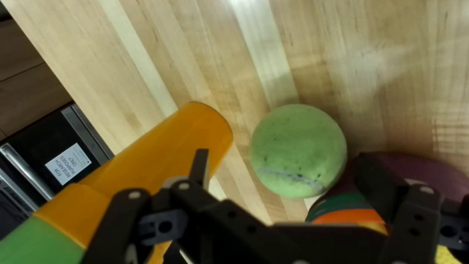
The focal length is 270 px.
how wide the green ball is?
~2.4 inches
